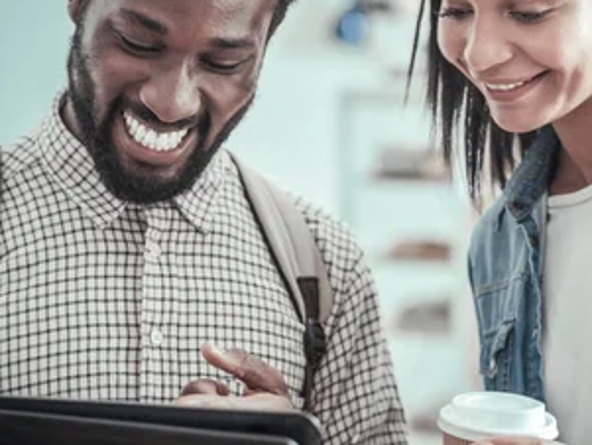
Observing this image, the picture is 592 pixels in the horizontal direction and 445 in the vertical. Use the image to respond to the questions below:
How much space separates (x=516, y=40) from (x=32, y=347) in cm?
66

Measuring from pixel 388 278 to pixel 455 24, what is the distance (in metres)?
4.21

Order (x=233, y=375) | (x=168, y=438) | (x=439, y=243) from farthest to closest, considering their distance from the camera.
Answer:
(x=439, y=243), (x=233, y=375), (x=168, y=438)

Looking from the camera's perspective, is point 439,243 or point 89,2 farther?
point 439,243

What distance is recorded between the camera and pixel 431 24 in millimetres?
1706

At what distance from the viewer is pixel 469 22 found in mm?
1491

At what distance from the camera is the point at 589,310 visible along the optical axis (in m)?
1.57

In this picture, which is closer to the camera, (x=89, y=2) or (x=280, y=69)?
(x=89, y=2)

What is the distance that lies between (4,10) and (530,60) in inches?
149

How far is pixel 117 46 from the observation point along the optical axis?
1504 millimetres

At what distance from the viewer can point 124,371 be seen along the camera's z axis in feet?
5.12

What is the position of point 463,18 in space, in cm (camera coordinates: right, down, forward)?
(19, -24, 151)

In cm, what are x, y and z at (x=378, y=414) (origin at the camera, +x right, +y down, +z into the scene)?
(10, 24, 165)

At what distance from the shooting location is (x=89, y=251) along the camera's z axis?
5.27ft

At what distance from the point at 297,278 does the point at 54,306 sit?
0.30m

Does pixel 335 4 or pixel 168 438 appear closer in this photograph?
pixel 168 438

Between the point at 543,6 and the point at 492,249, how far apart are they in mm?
423

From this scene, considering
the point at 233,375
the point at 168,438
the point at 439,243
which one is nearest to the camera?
the point at 168,438

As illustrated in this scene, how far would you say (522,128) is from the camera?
150 centimetres

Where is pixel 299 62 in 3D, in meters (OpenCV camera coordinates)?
(0.02, -0.72, 5.88)

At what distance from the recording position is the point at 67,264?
1586mm

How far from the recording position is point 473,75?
4.90 feet

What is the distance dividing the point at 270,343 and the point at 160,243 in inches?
7.2
